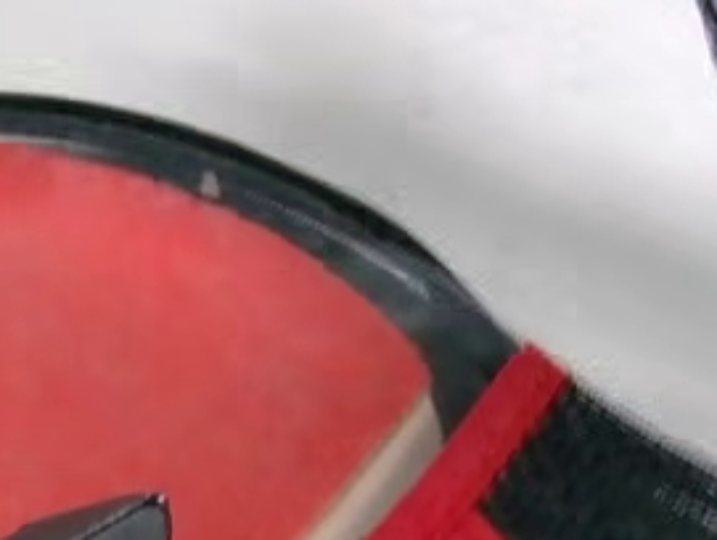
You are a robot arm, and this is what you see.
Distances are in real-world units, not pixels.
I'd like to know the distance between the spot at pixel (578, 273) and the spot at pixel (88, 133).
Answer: Roughly 14.0 cm.
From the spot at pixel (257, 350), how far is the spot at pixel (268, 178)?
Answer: Roughly 5.1 cm.
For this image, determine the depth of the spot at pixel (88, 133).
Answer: Roughly 23.5 cm.
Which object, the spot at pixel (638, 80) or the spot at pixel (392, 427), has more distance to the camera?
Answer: The spot at pixel (638, 80).
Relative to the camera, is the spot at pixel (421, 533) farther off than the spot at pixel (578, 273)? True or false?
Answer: False.
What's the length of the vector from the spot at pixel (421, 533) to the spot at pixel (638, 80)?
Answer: Roughly 29.6 cm.
